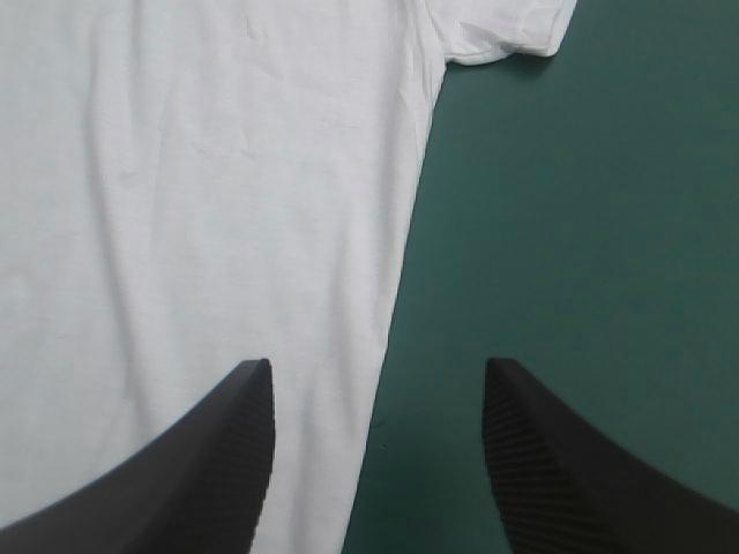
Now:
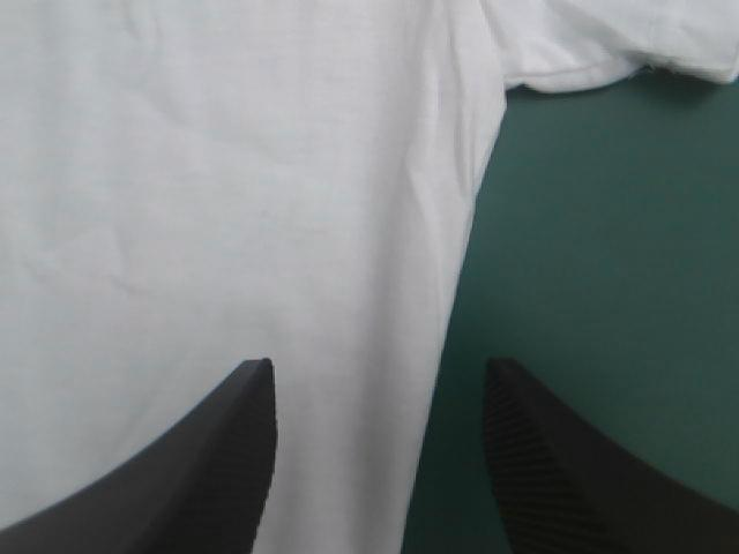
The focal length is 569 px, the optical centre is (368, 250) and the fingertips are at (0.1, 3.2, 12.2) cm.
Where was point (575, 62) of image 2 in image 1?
[477, 50]
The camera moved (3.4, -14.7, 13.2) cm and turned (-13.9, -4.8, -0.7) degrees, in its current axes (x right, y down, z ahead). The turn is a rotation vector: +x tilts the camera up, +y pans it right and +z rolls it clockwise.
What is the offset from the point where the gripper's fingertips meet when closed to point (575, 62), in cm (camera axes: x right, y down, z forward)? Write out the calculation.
In image 1: (477, 50)
Lens distortion: small
Without the rotation = (477, 50) rotated by (13.9, 4.8, 0.7) degrees = (549, -128)
Disparity in y = -128 - 62 = -190 px
Pixels from centre = -128 - 250 = -378 px
Depth = (focal length · move down - pixels from centre · move ahead) / disparity = (569 · (-14.7) - (-378) · 13.2) / (-190) = (-8364.3 - (-4989.6)) / (-190) = -3374.7 / (-190) = 17.8 cm
Right of the camera = (x - centre x) · depth / focal length = (575 - 368) · 17.8 / 569 = 6.5 cm
Down from the camera = (y - centre y) · depth / focal length = (62 - 250) · 17.8 / 569 = -5.9 cm
From the fingertips = (right, down, depth) - fingertips = (6.5, -5.9, 17.8) - (0.1, 3.2, 12.2) = (6.4, -9.1, 5.6) cm
Between the fingers? no
